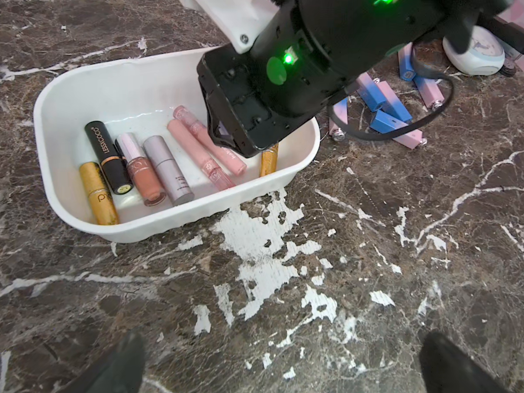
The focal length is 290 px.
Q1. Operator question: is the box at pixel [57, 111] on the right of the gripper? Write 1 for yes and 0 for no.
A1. 0

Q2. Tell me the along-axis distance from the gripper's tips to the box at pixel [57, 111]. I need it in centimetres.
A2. approximately 20.7 cm

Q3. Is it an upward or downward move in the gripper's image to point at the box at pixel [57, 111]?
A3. up

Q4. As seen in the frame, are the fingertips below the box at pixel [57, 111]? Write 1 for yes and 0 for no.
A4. 1

